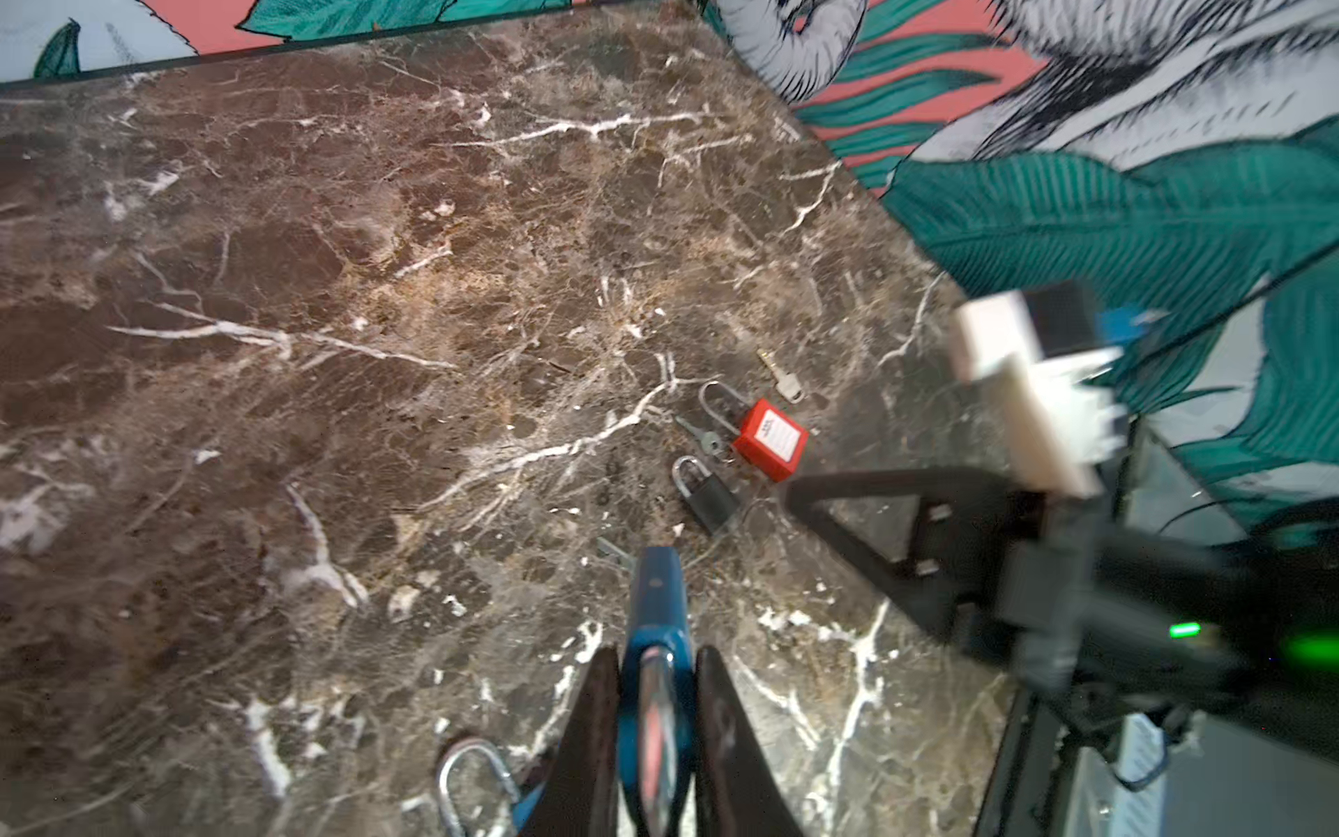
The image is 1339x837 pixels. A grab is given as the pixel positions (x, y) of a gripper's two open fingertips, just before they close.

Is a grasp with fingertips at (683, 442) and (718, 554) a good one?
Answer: No

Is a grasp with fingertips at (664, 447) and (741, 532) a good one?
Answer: Yes

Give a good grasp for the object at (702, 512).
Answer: [[674, 519], [722, 468]]

